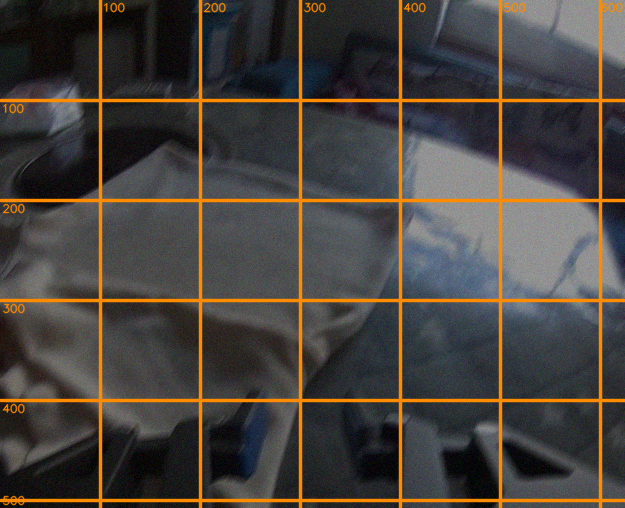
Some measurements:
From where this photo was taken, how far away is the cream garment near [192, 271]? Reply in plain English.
Approximately 28.0 centimeters.
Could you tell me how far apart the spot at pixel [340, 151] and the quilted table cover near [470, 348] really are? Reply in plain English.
roughly 32.1 centimeters
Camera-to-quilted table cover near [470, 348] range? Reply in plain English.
26.2 centimeters or so.
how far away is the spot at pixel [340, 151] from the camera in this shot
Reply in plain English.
The depth is 51.0 centimeters.
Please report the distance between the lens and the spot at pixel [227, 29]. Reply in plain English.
Estimated at 319.6 centimeters.
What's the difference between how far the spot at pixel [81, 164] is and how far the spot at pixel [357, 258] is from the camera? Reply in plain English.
It's 10.6 centimeters farther away.
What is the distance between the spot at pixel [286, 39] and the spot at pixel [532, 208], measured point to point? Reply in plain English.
Around 191.4 centimeters.
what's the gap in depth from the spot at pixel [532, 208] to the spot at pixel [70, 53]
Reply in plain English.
The spot at pixel [70, 53] sits 175.6 centimeters further back.
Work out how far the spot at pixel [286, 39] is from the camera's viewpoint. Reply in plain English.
200.2 centimeters, roughly.
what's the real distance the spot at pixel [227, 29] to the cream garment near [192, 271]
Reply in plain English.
I get 359.2 centimeters.
